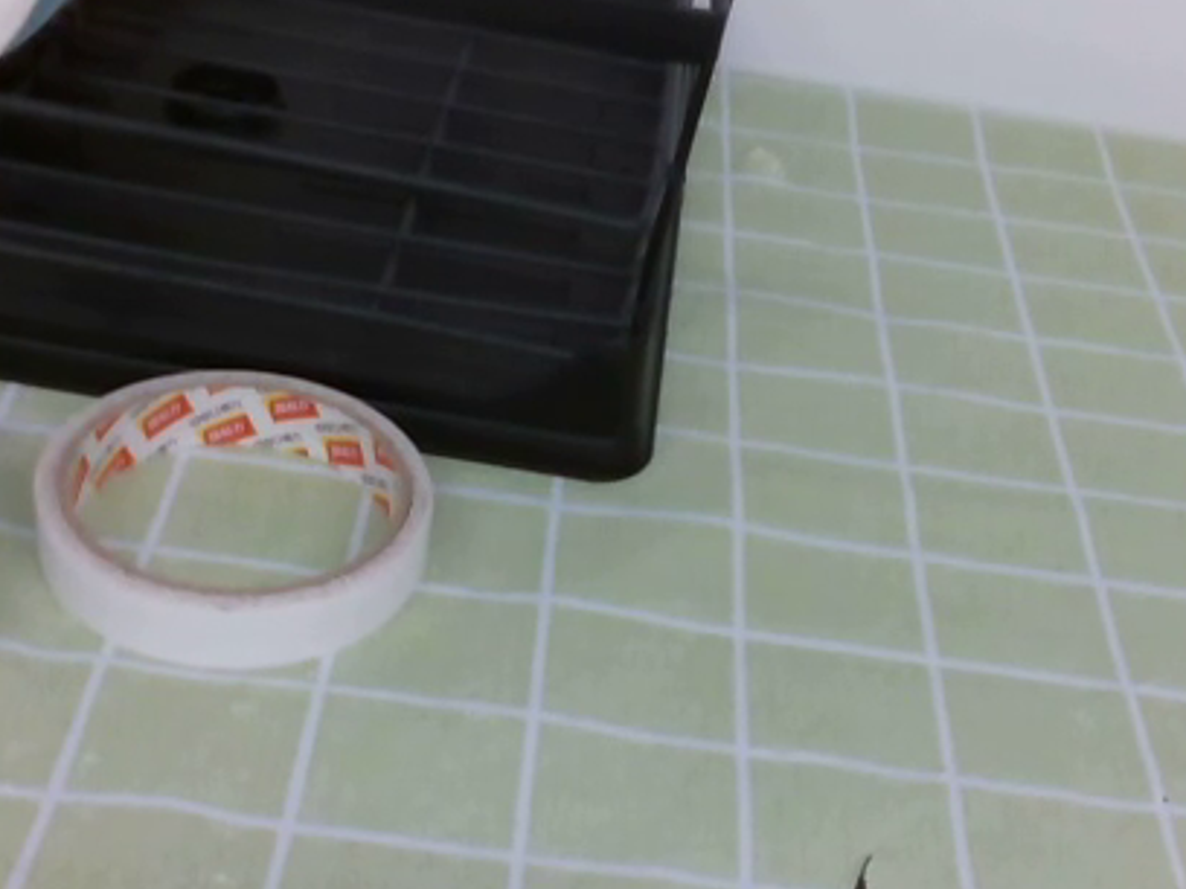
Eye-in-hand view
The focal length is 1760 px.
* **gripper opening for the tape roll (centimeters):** 8
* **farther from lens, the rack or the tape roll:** rack
